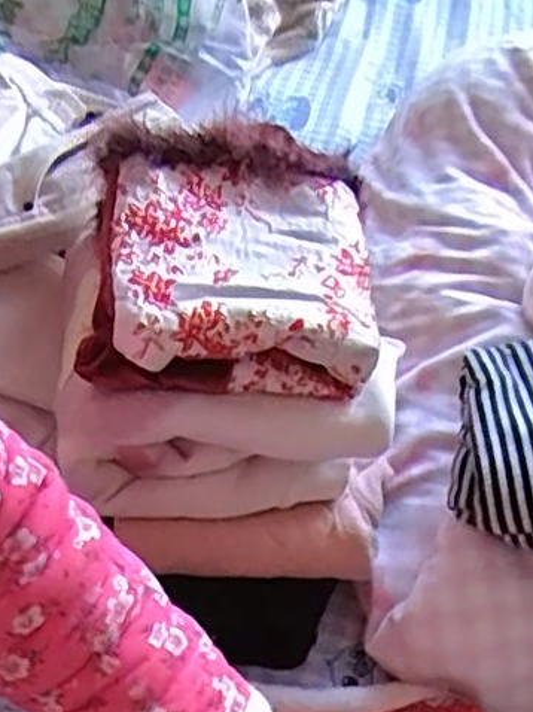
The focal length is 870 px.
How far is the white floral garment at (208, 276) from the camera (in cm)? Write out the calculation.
Edges: (78, 348), (380, 346)
True span: about 20.8 cm
Span in pixels = sqrt((380 - 78)^2 + (348 - 346)^2) = 302 px
Distance = focal length * true span / span in pixels = 870 * 20.8 / 302 = 59.9 cm
